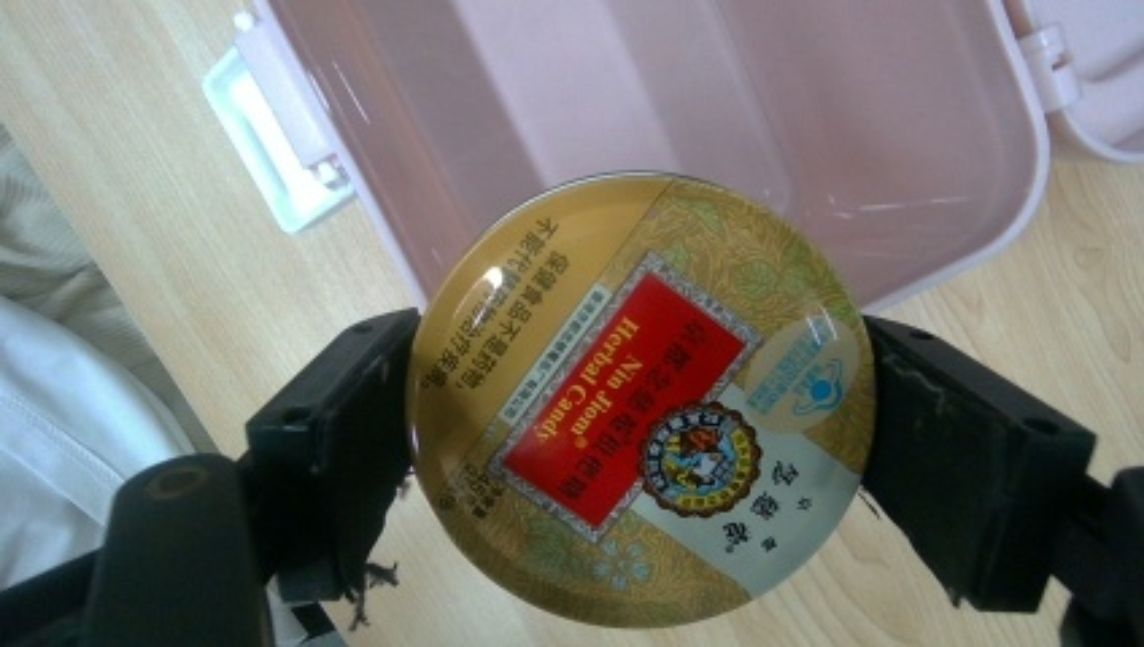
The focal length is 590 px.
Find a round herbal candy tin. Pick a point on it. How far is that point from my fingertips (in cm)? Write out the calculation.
Where the fingertips would meet: at (617, 357), depth ≈ 11.2 cm
Round herbal candy tin: at (640, 376), depth ≈ 8.1 cm
Ahead = object depth − fingertip depth = 8.1 − 11.2 = -3.1 cm
Right of the fingertips ≈ 0.1 cm
Down from the fingertips ≈ 0.1 cm
Distance = √(ahead² + right² + down²) = √((-3.1)² + 0.1² + 0.1²) = 3.1 cm
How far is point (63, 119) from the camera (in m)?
0.245
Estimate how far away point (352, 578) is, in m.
0.072
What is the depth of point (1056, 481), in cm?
6.3
